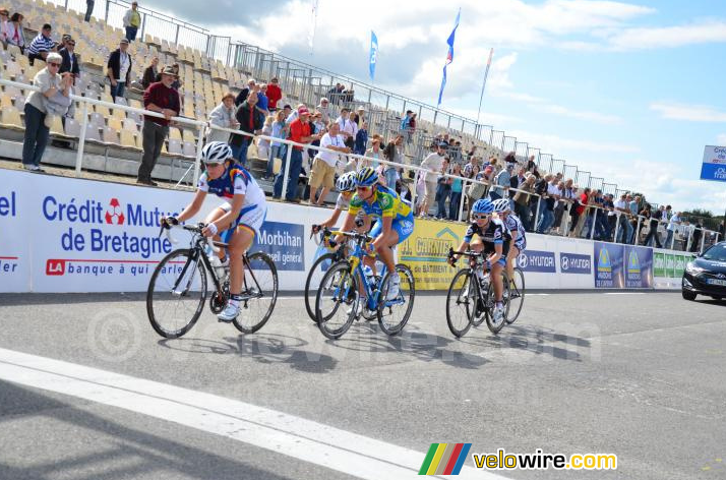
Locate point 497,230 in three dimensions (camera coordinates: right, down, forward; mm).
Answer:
(1914, -137, 11397)

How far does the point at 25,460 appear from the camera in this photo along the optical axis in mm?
4258

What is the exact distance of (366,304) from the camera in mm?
9828

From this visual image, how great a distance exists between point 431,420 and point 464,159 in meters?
24.4

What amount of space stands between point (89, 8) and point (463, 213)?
12530mm

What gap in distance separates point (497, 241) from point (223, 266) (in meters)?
4.44

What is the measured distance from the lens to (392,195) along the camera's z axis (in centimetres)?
1005

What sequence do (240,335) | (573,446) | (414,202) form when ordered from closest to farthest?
1. (573,446)
2. (240,335)
3. (414,202)

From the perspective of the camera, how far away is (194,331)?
8777 mm

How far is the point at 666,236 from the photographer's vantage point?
32.7 metres

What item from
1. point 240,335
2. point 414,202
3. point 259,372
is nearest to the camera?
point 259,372

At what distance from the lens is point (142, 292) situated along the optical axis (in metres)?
11.2

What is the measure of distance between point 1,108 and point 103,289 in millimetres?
5219

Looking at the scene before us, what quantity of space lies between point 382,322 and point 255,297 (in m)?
1.94

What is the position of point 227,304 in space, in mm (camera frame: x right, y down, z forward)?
(-1429, 680, 8392)

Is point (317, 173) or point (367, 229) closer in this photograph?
point (367, 229)

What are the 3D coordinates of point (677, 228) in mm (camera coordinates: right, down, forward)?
(13260, -494, 33945)

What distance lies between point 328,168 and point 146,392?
36.6ft

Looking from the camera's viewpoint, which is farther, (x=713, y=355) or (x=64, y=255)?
(x=713, y=355)

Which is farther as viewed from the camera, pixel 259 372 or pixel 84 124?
pixel 84 124

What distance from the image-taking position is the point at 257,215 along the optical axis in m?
8.66

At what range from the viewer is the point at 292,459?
4.86 meters

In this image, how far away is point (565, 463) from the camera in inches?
222
